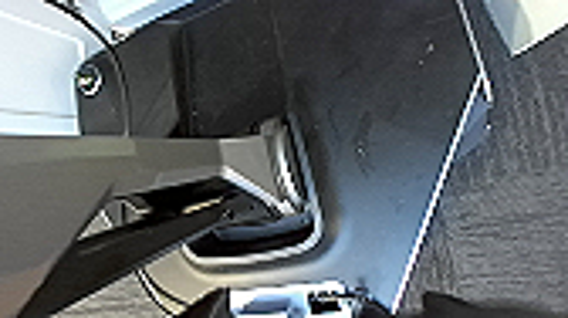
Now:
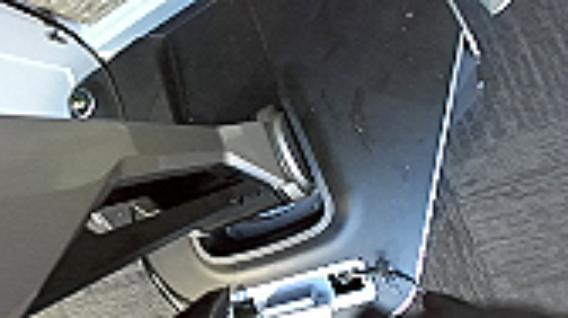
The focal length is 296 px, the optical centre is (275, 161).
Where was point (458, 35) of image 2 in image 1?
[474, 78]
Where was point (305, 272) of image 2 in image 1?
[286, 285]
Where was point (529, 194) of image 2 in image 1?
[518, 237]
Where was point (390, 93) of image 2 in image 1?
[397, 123]
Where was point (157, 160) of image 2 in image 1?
[153, 177]
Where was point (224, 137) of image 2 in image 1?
[224, 150]
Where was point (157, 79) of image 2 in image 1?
[167, 68]
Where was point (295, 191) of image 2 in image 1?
[288, 209]
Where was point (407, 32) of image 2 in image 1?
[424, 66]
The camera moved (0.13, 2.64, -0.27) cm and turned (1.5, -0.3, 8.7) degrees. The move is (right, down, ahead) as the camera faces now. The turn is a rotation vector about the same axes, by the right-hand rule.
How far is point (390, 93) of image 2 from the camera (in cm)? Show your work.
In image 1: (397, 123)
Lens distortion: small
Without the rotation = (397, 123) rotated by (-1.5, 0.3, -8.7) degrees = (392, 113)
Shift in y = 113 − 93 = 20 px
Pixels from centre = 113 − 161 = -48 px
Depth = (focal length × move down − pixels from centre × move ahead) / shift = (296 × 2.64 − (-48) × (-0.27)) / 20 = (781.44 − 12.96) / 20 = 768.48 / 20 = 38.4 cm
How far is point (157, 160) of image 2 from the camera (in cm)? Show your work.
In image 1: (153, 177)
Lens distortion: small
Without the rotation = (153, 177) rotated by (-1.5, 0.3, -8.7) degrees = (159, 203)
Shift in y = 203 − 160 = 43 px
Pixels from centre = 203 − 161 = 42 px
Depth = (focal length × move down − pixels from centre × move ahead) / shift = (296 × 2.64 − 42 × (-0.27)) / 43 = (781.44 − (-11.34)) / 43 = 792.78 / 43 = 18.4 cm
